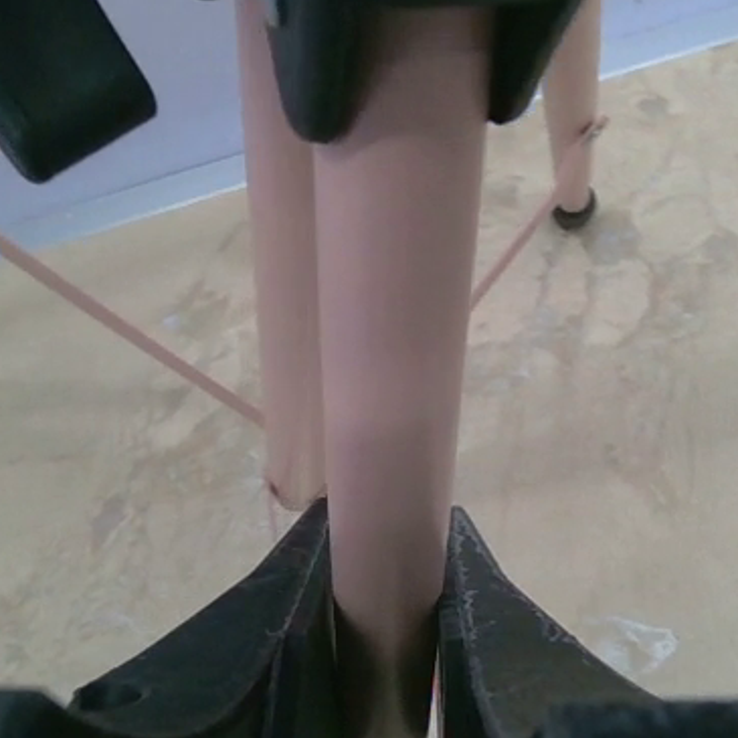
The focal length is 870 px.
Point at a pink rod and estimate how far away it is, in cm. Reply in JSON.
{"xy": [401, 172], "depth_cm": 6.6}
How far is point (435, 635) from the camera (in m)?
0.106
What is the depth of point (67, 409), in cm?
37.4
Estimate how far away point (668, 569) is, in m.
0.312
